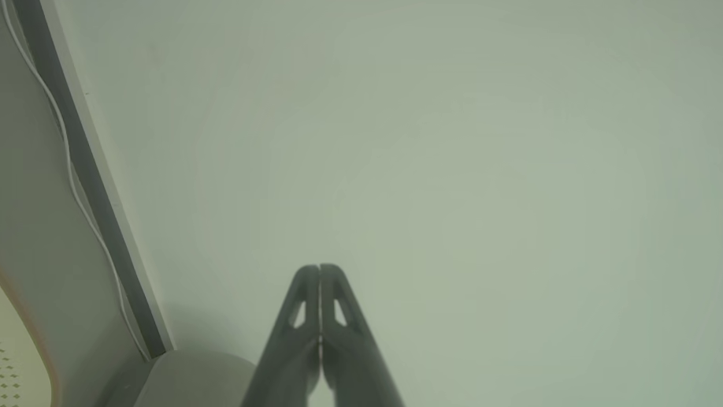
The picture puts the spot at (13, 373) at a depth of 15.9 inches.
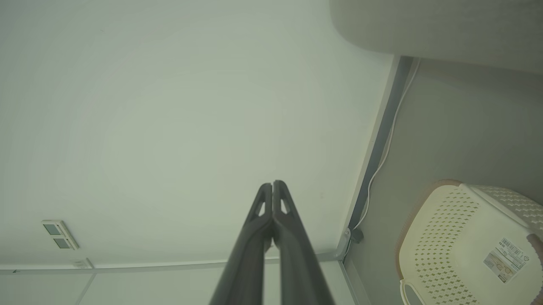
The picture puts the spot at (141, 53) at a depth of 22.9 inches.
